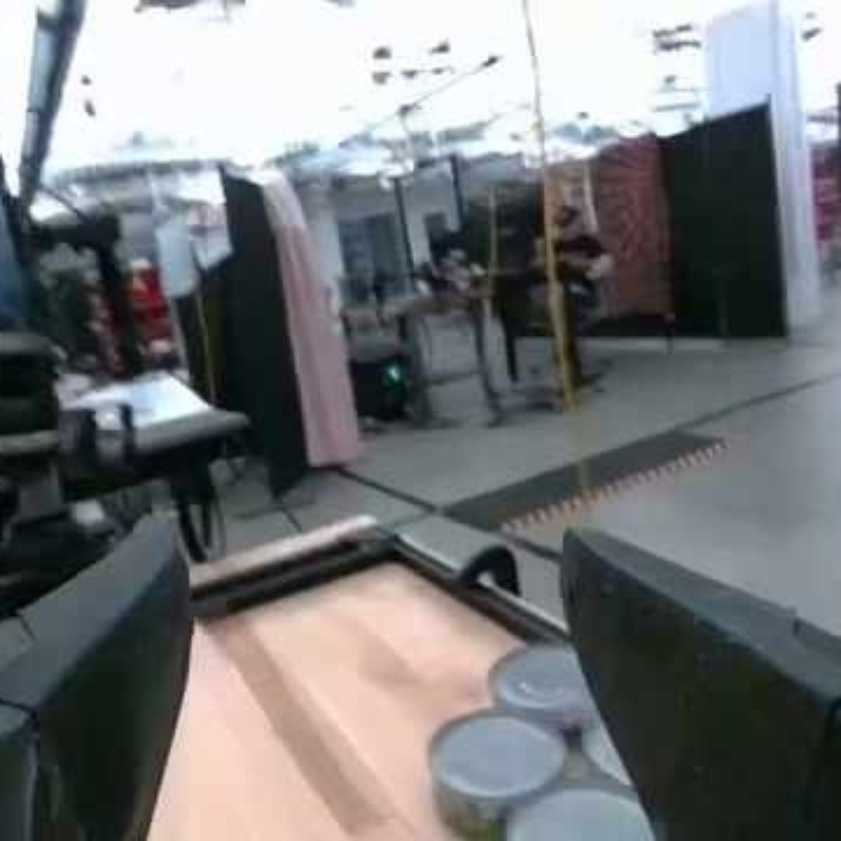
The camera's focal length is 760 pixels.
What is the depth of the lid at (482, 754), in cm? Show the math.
Actual size ≈ 8.3 cm
Endpoints: (428, 754), (564, 754)
Apparent size = 564 - 428 = 136 px
Distance from the camera = focal length * actual size / apparent size = 760 * 8.3 / 136 = 46.4 cm
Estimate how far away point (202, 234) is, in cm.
549.0
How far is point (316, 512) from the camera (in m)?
3.952
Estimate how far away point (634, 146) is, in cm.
582.8
